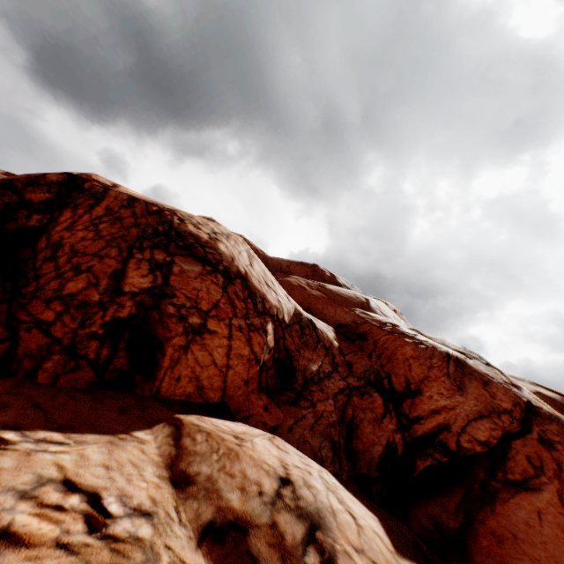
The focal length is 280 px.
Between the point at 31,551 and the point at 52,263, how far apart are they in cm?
681

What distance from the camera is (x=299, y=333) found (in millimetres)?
11883

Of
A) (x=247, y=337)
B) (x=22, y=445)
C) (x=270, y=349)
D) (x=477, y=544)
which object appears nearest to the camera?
(x=22, y=445)

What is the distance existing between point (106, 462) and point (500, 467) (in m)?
15.0

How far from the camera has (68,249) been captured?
26.0ft

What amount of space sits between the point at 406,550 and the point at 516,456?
9.87 m

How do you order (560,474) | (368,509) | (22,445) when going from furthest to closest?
(560,474) → (368,509) → (22,445)

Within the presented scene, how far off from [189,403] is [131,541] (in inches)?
166

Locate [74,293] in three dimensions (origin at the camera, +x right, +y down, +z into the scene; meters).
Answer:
(-5.18, 0.30, 7.04)

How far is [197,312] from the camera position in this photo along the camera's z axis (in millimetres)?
8375

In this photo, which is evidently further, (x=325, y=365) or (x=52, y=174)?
(x=325, y=365)

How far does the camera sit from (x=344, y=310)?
17.4 metres

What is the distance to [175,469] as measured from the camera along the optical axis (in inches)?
214

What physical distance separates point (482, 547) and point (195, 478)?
12.7m

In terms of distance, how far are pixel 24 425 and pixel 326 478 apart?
616 cm

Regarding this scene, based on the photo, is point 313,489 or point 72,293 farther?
point 72,293

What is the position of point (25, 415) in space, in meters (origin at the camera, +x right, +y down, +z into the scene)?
(-4.63, 2.42, 5.11)

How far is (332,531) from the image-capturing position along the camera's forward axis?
197 inches

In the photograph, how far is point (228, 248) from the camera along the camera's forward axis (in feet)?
33.6

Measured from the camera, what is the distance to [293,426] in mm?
9648

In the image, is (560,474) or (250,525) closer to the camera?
(250,525)

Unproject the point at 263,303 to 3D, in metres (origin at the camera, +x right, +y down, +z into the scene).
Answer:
(-0.68, 0.78, 10.16)

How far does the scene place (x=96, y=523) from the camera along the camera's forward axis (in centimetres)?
385
